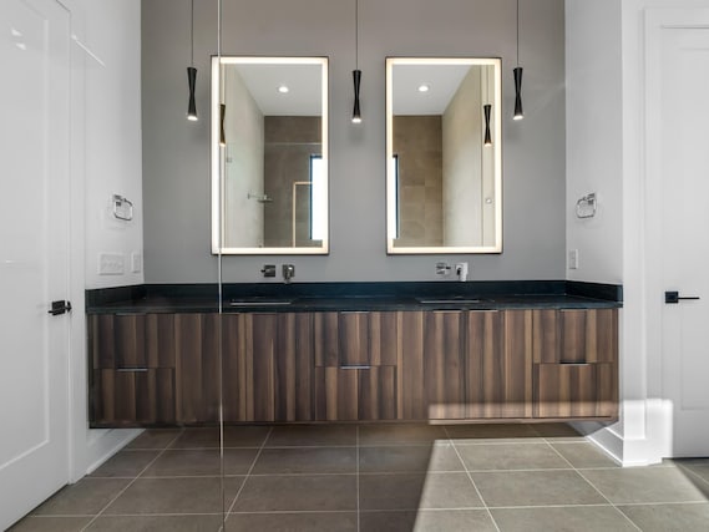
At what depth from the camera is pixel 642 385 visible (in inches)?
77.2

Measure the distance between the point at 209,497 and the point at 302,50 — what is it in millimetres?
2245

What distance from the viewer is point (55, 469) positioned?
0.98 m

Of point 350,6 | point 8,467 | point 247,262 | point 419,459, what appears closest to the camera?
point 8,467

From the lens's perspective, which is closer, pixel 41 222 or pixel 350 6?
pixel 41 222

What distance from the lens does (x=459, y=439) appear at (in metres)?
2.11

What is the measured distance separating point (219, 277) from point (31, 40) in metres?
0.72

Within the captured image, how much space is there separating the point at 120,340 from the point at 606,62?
260 cm

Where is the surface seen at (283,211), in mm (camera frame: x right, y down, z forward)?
(-326, -251, 1787)

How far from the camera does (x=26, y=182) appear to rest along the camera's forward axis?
34.7 inches

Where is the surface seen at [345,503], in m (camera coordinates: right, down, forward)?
(-0.03, 0.94, 1.54)

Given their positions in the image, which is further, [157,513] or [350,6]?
[350,6]

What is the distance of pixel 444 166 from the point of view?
219 centimetres

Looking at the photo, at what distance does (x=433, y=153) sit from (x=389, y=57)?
684 millimetres

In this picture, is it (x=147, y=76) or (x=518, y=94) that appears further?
(x=518, y=94)

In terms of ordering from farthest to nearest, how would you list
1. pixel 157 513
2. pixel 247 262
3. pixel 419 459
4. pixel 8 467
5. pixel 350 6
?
pixel 350 6, pixel 419 459, pixel 247 262, pixel 157 513, pixel 8 467

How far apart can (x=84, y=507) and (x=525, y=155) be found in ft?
8.58

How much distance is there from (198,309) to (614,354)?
1.97 m

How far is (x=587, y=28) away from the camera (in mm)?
2215

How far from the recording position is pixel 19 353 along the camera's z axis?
882 millimetres

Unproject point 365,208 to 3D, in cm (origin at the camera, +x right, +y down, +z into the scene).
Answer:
(7, -35, 237)

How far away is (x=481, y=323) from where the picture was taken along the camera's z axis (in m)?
1.94

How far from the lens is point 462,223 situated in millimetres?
2333
